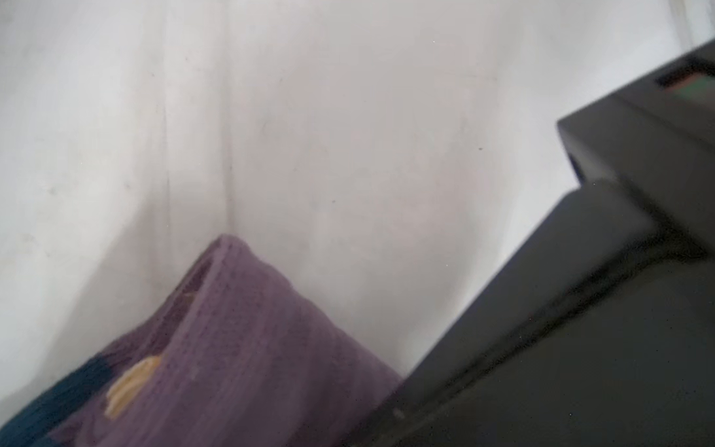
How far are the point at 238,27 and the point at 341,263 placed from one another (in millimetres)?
74

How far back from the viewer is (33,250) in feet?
0.292

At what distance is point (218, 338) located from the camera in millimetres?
78

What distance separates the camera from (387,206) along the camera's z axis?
14.4cm

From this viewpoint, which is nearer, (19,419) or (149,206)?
(19,419)

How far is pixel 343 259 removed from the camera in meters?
0.132

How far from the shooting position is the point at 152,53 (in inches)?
4.54

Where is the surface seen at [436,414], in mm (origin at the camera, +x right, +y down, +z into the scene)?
(11, 27, 70)

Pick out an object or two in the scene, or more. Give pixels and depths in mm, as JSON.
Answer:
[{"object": "cloth", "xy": [215, 413], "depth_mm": 76}]

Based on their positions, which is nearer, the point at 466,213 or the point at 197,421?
the point at 197,421

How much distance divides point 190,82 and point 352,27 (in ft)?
0.202

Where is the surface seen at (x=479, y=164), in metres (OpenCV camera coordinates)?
(0.040, -0.019, 0.168)

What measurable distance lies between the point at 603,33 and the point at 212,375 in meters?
0.223

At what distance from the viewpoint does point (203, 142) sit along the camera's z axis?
11.7cm

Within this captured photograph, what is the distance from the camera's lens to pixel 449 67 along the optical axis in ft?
0.567

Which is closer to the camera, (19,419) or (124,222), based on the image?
(19,419)

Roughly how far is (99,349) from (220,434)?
0.039m

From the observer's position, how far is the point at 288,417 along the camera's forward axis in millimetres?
85
